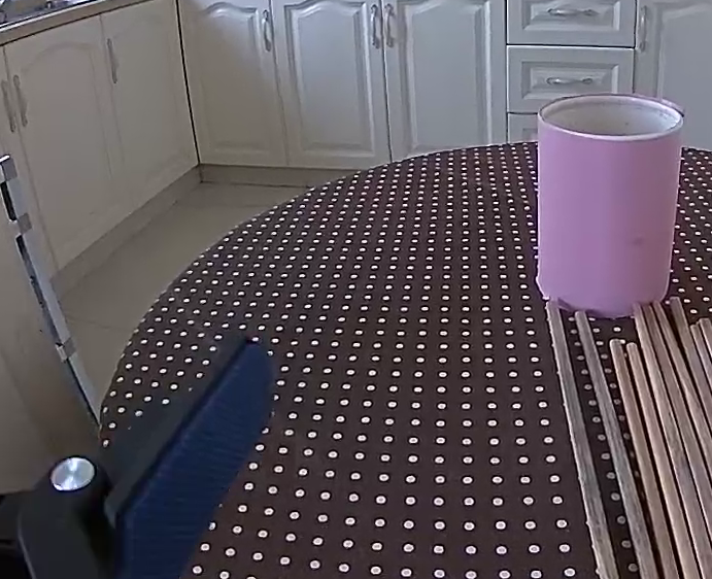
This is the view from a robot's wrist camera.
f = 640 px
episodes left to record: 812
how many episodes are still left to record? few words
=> 812 episodes left
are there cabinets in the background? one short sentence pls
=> Yes, there are cabinets behind the table.
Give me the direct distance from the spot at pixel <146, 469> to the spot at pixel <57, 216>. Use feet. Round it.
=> 6 feet
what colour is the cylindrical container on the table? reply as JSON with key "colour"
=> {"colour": "pink"}
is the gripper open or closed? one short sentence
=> Only one finger is clearly in view and nothing is touching it, so I can't say for sure whether it's open or closed.
